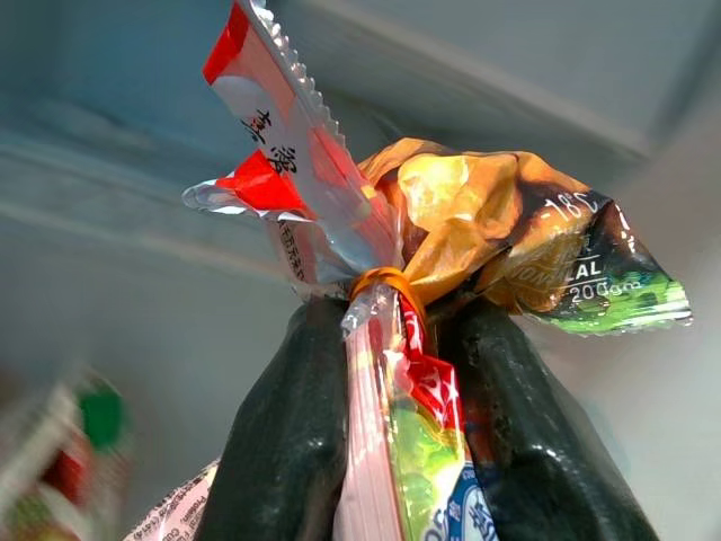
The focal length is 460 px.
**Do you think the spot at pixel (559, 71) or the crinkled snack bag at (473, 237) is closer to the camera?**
the crinkled snack bag at (473, 237)

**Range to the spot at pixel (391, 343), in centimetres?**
around 6.7cm

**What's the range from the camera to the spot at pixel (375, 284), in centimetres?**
around 7.5cm

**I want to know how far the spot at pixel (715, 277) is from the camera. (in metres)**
around 0.175m

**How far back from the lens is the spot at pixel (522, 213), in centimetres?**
around 8.3cm

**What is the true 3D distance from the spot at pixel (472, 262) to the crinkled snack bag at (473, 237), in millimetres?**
around 4mm

